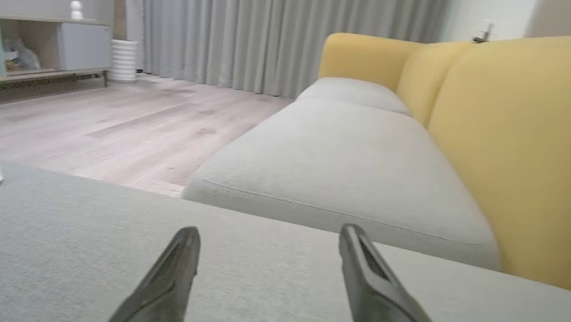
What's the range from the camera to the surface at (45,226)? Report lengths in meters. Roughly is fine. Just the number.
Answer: 0.31
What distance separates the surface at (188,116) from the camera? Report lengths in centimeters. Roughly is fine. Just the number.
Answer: 241
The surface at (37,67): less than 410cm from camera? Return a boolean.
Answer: true
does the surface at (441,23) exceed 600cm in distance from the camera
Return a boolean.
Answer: false
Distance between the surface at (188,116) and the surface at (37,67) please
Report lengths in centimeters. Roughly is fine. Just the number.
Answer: 112
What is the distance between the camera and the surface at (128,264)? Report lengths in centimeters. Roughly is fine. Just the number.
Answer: 28
